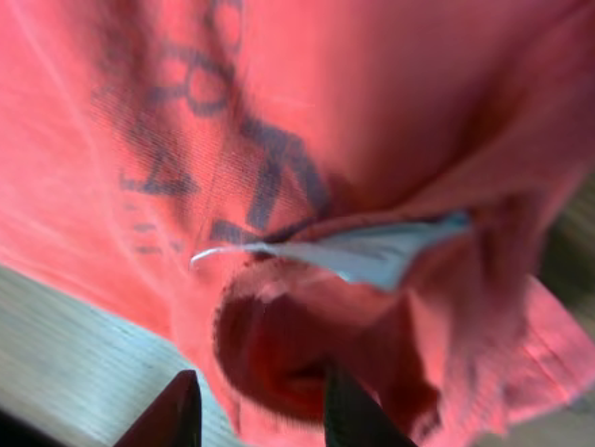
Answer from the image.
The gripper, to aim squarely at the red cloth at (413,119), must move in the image up.
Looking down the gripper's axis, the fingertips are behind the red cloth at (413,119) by 0.07 m.
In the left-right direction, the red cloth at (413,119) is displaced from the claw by 0.05 m to the right.
